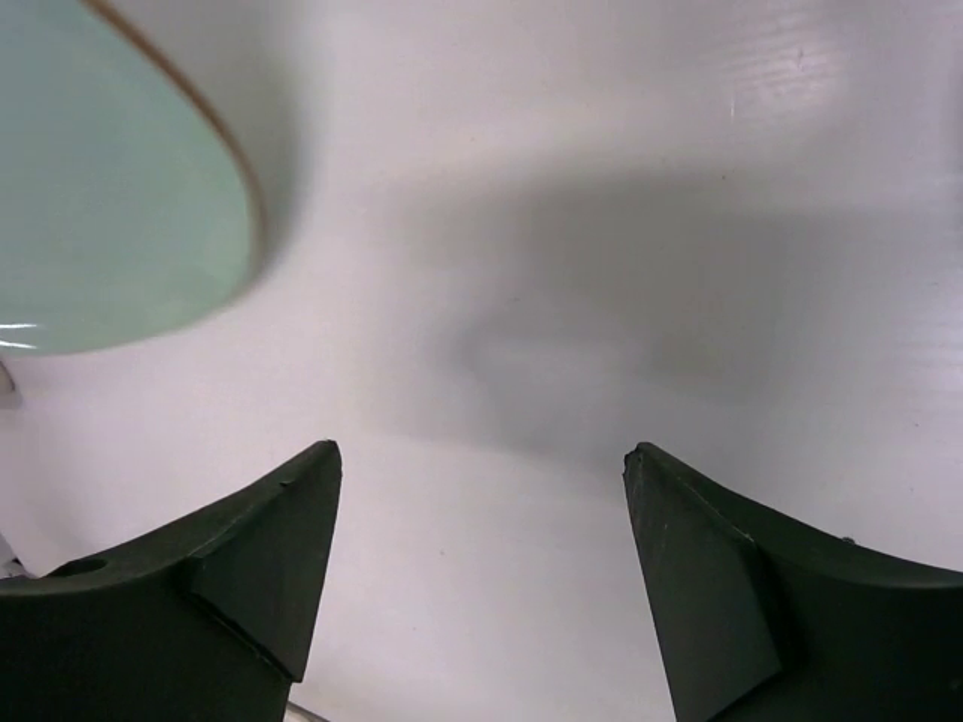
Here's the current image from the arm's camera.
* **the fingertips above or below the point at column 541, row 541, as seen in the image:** Above
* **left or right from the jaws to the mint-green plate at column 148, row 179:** Left
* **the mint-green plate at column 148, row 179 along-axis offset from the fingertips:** 131 millimetres
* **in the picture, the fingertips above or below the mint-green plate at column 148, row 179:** Below
